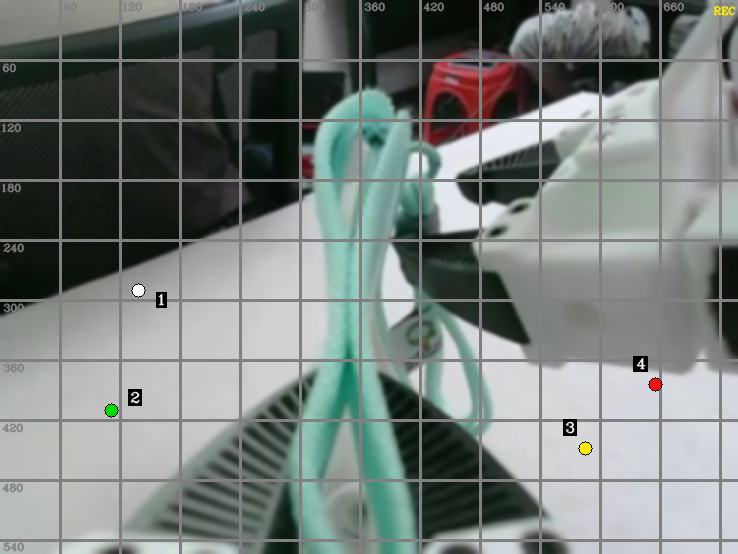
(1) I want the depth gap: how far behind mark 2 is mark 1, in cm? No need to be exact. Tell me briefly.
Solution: Around 9 centimeters deeper.
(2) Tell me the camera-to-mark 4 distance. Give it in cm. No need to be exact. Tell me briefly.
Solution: Depth: 33 centimeters.
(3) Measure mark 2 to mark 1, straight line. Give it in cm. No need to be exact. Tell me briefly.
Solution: I'd say 12 centimeters.
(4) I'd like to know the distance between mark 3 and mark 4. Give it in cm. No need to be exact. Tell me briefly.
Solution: approx 7 centimeters
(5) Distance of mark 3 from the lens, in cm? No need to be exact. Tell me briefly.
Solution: Looks like 30 centimeters.
